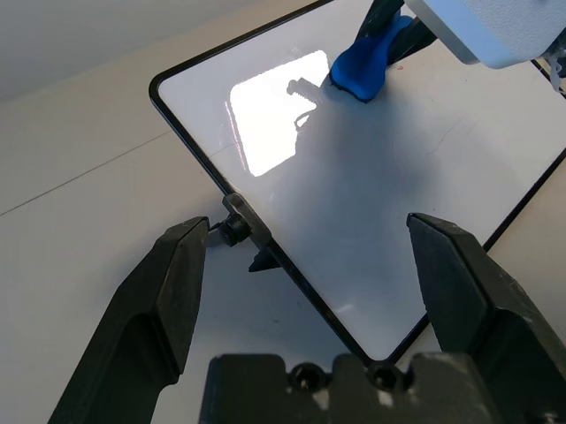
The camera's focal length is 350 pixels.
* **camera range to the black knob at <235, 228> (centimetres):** 18.2
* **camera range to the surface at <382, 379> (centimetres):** 6.1
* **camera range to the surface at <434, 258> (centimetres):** 10.1
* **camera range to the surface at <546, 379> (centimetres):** 6.3
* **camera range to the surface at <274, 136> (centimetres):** 20.5
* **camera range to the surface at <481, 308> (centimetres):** 7.6
